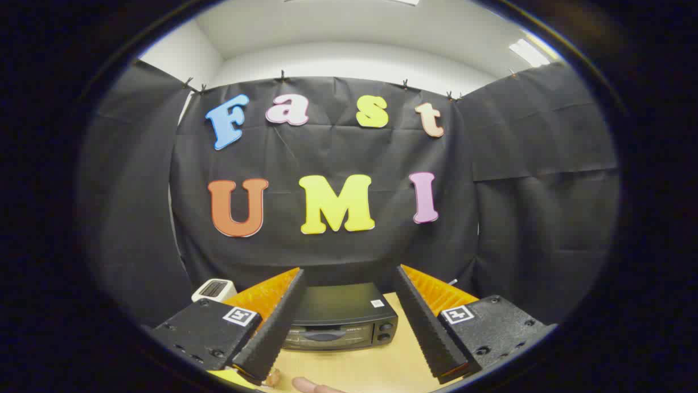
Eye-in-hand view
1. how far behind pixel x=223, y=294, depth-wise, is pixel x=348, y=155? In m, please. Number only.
0.46
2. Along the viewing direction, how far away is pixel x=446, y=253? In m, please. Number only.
0.86
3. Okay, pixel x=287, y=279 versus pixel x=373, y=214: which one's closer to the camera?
pixel x=287, y=279
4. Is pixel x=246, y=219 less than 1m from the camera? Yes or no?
yes
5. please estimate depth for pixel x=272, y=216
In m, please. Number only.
0.75
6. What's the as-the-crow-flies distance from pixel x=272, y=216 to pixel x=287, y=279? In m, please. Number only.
0.69
